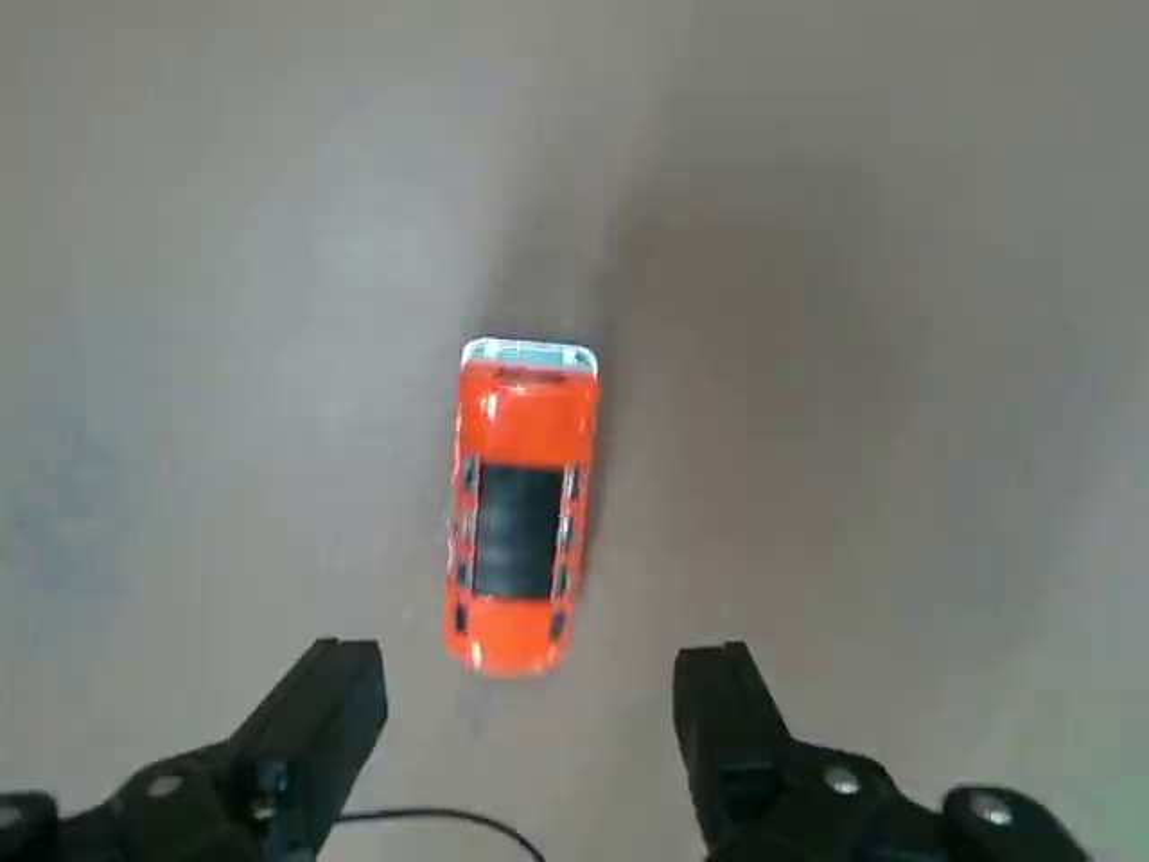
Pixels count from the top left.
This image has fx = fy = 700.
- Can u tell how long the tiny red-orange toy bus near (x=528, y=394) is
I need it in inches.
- 4.8 inches end to end.
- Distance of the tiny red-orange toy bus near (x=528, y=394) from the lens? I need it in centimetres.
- About 23.0 centimetres.
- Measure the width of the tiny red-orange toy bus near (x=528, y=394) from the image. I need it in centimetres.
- Best guess: 4.8 centimetres.
